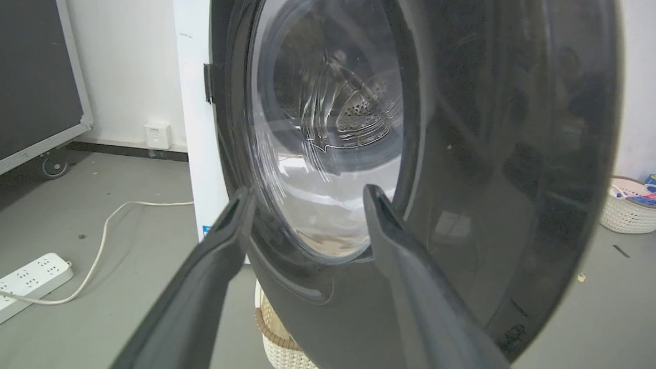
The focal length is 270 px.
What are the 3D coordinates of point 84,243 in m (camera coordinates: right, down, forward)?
(-0.676, 0.165, 0.709)

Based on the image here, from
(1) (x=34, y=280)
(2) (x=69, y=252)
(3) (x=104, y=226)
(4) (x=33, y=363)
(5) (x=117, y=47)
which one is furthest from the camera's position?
(5) (x=117, y=47)

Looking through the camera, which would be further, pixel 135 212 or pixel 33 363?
pixel 135 212

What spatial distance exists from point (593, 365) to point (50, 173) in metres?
1.714

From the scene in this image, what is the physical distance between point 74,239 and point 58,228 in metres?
0.089

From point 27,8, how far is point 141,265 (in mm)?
817

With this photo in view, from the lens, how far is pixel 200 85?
0.454 m

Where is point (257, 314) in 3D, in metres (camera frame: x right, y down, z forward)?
(-0.116, 0.214, 0.444)

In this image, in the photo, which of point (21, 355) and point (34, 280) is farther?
point (34, 280)

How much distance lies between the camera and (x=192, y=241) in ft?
2.510

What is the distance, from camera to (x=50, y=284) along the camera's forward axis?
0.576 m

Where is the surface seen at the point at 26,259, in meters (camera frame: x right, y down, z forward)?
(-0.776, 0.195, 0.633)

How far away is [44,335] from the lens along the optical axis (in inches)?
19.55

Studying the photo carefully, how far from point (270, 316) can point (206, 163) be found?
0.315 m

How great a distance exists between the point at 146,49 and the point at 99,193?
53.8 cm

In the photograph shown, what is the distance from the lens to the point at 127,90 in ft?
3.251

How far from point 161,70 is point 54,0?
357mm

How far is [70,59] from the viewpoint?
857mm

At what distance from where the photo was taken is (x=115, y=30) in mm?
875

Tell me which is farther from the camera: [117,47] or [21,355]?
[117,47]

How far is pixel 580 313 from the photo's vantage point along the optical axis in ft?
2.403

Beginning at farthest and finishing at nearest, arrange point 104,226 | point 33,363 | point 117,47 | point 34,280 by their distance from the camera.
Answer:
1. point 117,47
2. point 104,226
3. point 34,280
4. point 33,363

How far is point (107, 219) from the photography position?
2.615 ft
